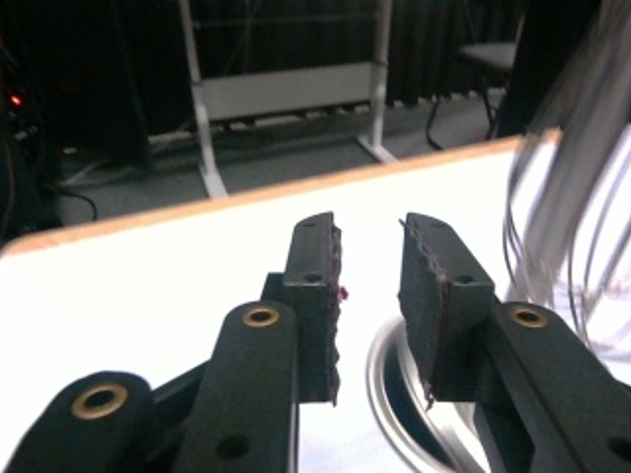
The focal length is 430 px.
depth diff point x=135, y=121 - point x=206, y=351 ... 1.2 m.
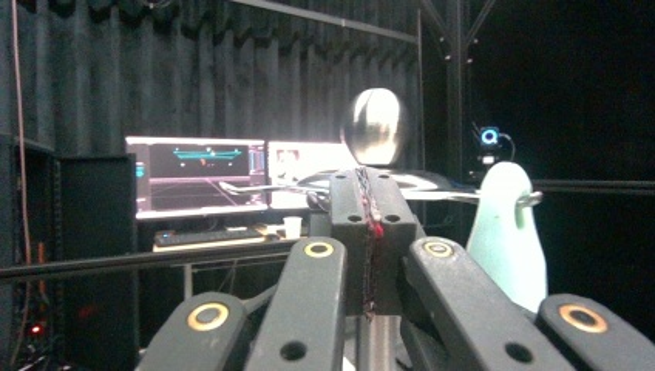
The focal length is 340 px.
depth diff point x=302, y=56 - point x=111, y=220 ... 0.7 m.
